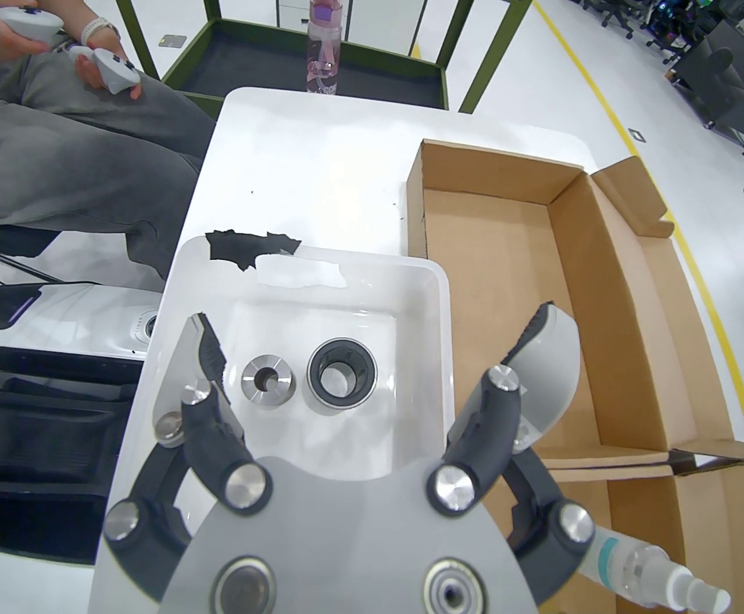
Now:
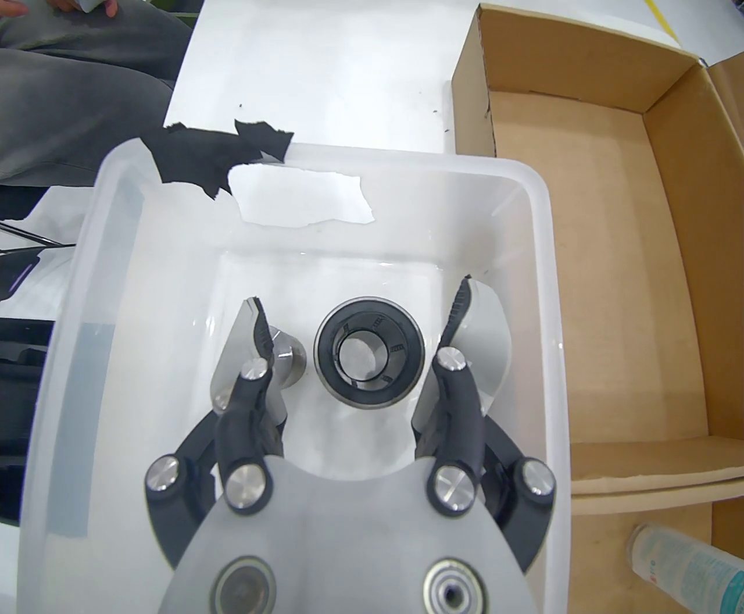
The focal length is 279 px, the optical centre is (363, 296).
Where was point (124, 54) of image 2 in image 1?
[148, 130]
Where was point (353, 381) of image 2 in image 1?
[331, 396]
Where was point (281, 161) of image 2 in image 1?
[291, 254]
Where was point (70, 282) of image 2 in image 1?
[158, 324]
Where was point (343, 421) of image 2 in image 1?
[321, 430]
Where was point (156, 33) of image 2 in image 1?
[176, 115]
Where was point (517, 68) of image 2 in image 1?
[452, 177]
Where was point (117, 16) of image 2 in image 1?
[140, 99]
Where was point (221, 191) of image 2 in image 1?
[249, 267]
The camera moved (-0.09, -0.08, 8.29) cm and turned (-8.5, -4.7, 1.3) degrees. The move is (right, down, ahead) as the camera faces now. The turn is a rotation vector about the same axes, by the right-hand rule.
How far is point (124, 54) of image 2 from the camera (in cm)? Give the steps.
In image 1: (148, 130)
Lens distortion: too large to triangulate
Depth by eye ≈ 35.9 cm
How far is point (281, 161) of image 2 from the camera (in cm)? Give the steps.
In image 1: (291, 254)
Lens distortion: small
Corrected for the turn = (291, 254) rotated by (8.5, 4.7, -1.3) degrees = (312, 213)
Shift in y = 213 - 161 = 52 px
Pixels from centre = 213 - 296 = -83 px
Depth = (focal length × move down - pixels from centre × move ahead) / shift = (279 × (-0.08) - (-83) × 8.29) / 52 = (-22.32 - (-688.07)) / 52 = 665.75 / 52 = 12.8 cm
